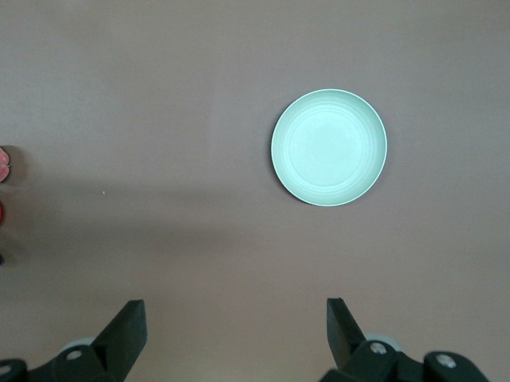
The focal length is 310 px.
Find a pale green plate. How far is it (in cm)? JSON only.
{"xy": [328, 143], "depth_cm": 60.3}
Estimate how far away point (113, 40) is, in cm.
57.9
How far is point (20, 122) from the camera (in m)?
0.597
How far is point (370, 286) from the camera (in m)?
0.646
